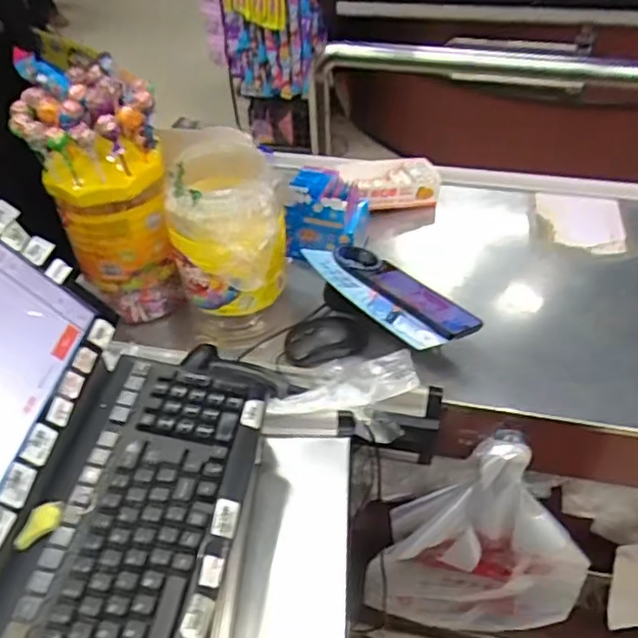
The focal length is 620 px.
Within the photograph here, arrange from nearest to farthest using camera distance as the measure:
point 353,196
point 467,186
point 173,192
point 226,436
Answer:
1. point 226,436
2. point 173,192
3. point 353,196
4. point 467,186

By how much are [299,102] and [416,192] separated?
75.31 inches

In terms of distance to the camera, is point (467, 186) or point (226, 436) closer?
point (226, 436)

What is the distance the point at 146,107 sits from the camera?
759 millimetres

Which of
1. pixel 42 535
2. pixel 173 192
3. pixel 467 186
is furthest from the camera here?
pixel 467 186

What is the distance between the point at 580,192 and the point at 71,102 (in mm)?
784

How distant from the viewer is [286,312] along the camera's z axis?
35.28 inches

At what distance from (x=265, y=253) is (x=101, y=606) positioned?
1.312 feet

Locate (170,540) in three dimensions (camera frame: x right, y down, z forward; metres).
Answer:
(-0.125, 0.186, 0.522)

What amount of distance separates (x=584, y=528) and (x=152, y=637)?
0.83m

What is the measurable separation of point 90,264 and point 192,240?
7.06 inches

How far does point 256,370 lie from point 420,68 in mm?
1130

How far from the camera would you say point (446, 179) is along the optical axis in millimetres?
1077

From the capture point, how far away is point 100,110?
0.73 m

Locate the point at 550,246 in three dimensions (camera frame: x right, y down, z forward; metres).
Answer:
(0.357, -0.112, 0.952)

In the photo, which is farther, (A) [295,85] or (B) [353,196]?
(A) [295,85]

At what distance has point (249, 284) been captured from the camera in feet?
2.54

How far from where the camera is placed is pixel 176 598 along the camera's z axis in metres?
0.50

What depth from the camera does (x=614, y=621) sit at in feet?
3.56

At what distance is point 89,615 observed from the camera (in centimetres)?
47.5

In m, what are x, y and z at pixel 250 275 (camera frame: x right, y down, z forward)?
(-0.084, -0.053, 0.757)

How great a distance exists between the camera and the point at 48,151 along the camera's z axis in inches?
28.79
